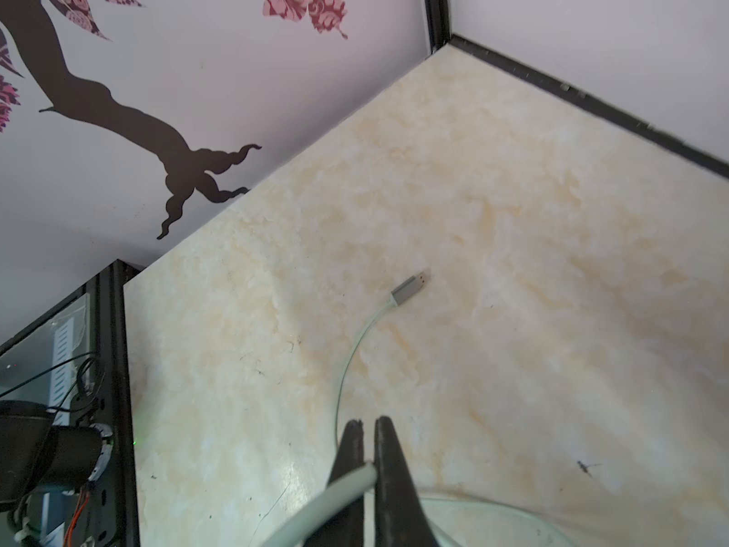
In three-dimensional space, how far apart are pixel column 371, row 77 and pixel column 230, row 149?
approx 294 mm
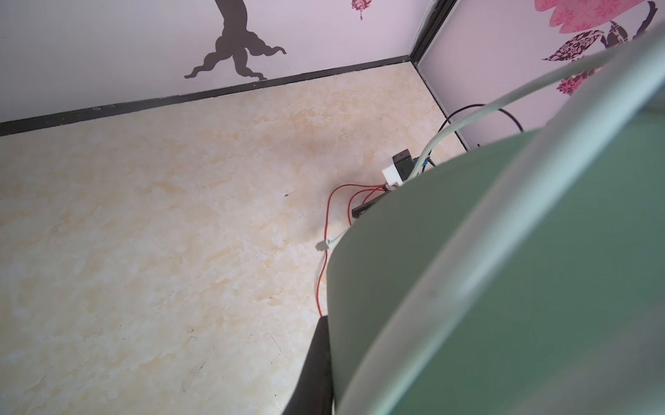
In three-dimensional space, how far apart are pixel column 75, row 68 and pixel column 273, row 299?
approx 563 mm
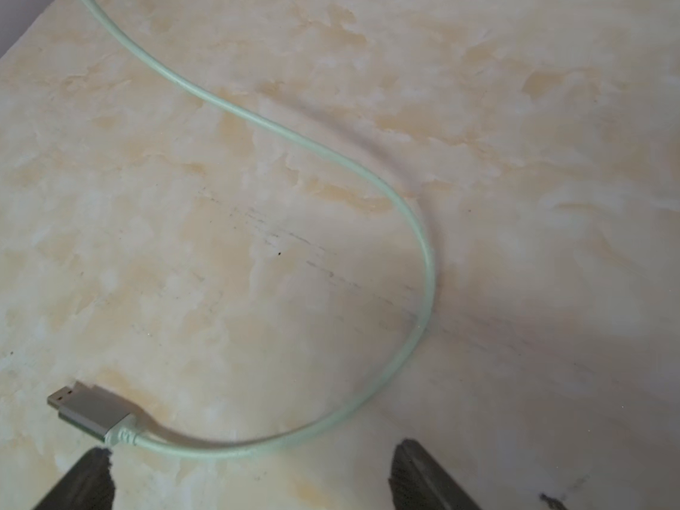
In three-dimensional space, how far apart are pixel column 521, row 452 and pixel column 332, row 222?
approx 119 mm
